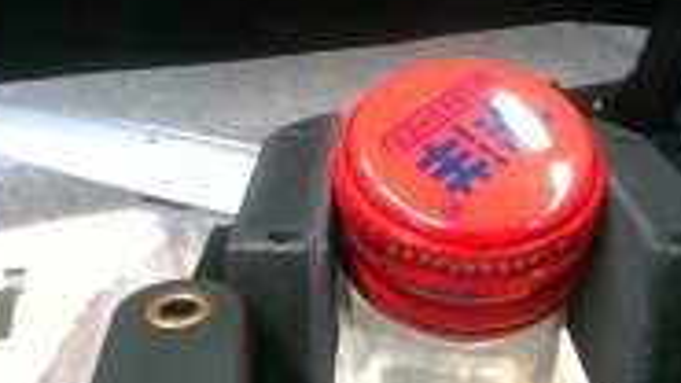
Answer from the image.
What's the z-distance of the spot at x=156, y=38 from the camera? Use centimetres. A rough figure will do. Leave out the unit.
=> 141
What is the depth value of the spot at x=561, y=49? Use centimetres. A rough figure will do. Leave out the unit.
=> 188
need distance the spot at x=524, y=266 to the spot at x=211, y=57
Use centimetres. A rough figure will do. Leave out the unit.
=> 144
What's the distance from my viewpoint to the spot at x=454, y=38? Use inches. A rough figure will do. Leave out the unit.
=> 63
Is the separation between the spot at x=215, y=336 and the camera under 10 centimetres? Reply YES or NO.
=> YES
